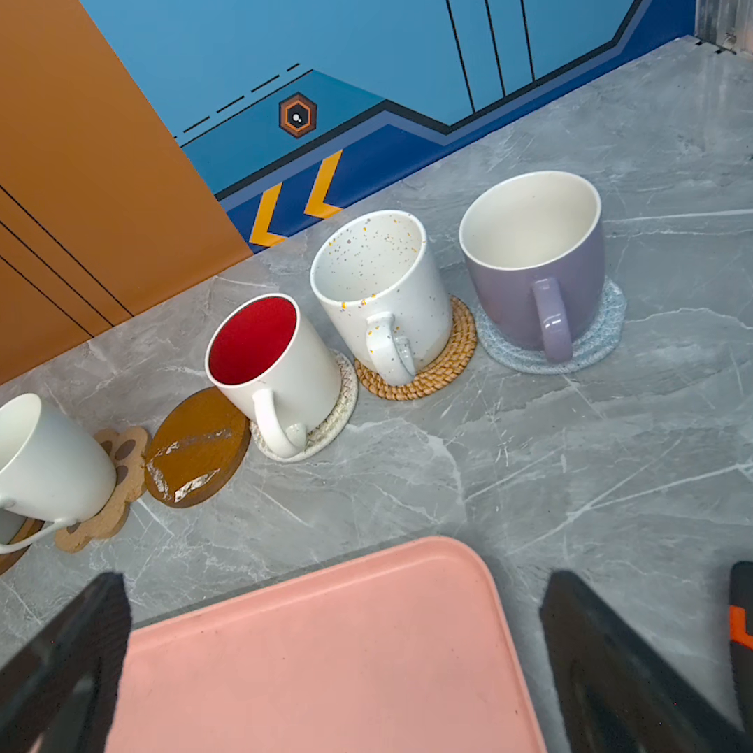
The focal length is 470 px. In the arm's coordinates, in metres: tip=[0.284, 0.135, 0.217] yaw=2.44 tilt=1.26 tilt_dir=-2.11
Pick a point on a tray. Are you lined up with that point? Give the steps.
Tray: at (325, 647)
Spot straight below the gripper: (522, 715)
Offset right in the picture ≈ -0.108 m
Offset up in the picture ≈ 0.036 m
Picture right, in the arm's axes = (cos(yaw), sin(yaw)) = (cos(2.44), sin(2.44)) = (-0.764, 0.645)
Picture up, in the arm's axes = (-sin(yaw), cos(yaw)) = (-0.645, -0.764)
Move = offset right × picture right + offset up × picture up = -0.108 × (-0.764, 0.645) + 0.036 × (-0.645, -0.764) = (0.059, -0.097) m
New position = tip + move = (0.284, 0.135) + (0.059, -0.097) = (0.343, 0.038) m
Distance to move = √(0.059² + (-0.097)²) = 0.114 m
Lined up (within 0.02 m)? 0.114 ≥ 0.02, so no
